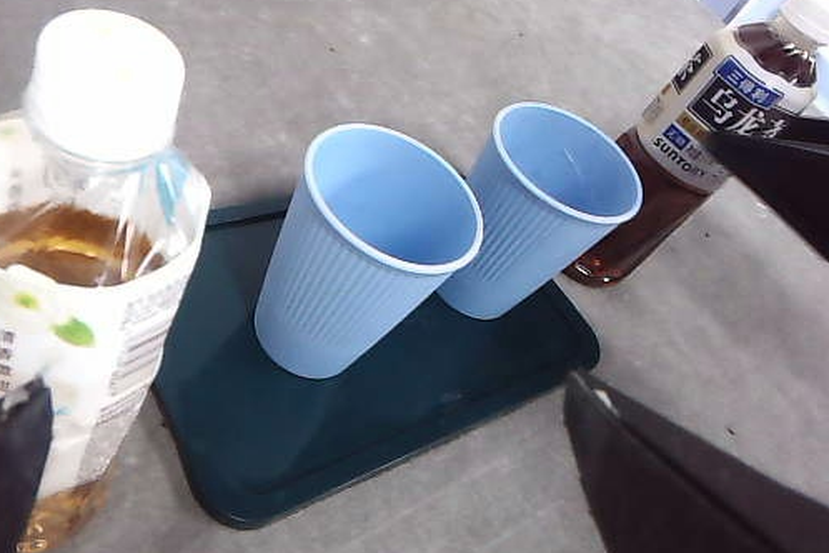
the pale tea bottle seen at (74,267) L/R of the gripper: left
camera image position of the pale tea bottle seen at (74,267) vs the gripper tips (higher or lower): higher
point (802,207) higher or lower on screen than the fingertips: higher
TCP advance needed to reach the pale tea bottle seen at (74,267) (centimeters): 5
